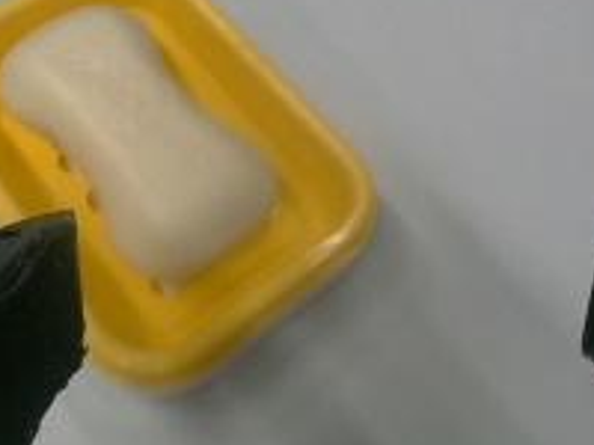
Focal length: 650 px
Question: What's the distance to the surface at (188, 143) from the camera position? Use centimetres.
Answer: 17.8

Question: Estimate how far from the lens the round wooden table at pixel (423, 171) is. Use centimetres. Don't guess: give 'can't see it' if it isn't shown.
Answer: can't see it

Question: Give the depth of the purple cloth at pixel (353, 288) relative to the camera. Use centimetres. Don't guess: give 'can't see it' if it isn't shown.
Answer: can't see it

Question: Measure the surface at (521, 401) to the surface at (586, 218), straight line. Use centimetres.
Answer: 7.1

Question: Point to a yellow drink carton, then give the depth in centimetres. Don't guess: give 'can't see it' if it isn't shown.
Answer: can't see it

